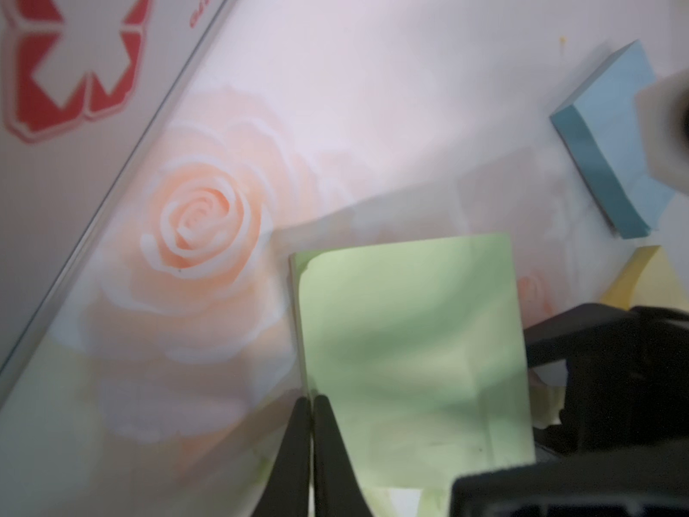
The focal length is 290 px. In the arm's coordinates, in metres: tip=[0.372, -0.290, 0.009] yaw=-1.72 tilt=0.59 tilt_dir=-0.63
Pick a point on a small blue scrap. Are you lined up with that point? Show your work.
Small blue scrap: at (595, 121)
Where the gripper would land: (309, 404)
Gap right in the image ≈ 0.149 m
Gap up in the image ≈ 0.113 m
Image right, in the arm's axes = (cos(yaw), sin(yaw)) = (cos(-1.72), sin(-1.72)) = (-0.149, -0.989)
Image up, in the arm's axes = (-sin(yaw), cos(yaw)) = (0.989, -0.149)
Move = gap right × image right + gap up × image up = 0.149 × (-0.149, -0.989) + 0.113 × (0.989, -0.149) = (0.090, -0.164) m
Goal = tip + move = (0.372, -0.290) + (0.090, -0.164) = (0.462, -0.454) m
Length of the move = √(0.090² + (-0.164)²) = 0.187 m
Lined up (within 0.02 m)? 0.187 ≥ 0.02, so no
